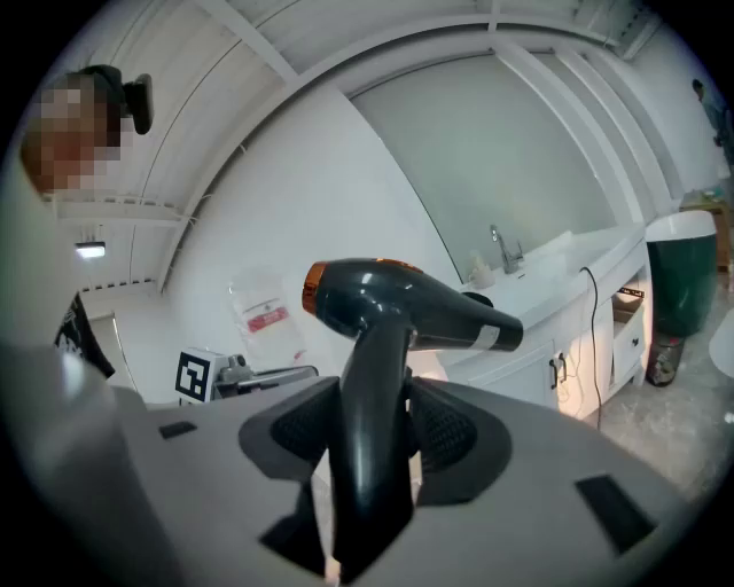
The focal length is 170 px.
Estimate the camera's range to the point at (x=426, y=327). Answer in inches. 4.9 in.
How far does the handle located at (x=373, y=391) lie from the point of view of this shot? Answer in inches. 3.6 in.
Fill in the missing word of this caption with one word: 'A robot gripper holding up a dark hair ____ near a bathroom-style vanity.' dryer
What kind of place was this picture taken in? A white-walled indoor room with a sink
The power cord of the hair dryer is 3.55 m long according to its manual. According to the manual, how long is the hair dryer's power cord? 3.55 m
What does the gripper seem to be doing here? It is gripping a hair dryer by its handle, perhaps to move or use it.
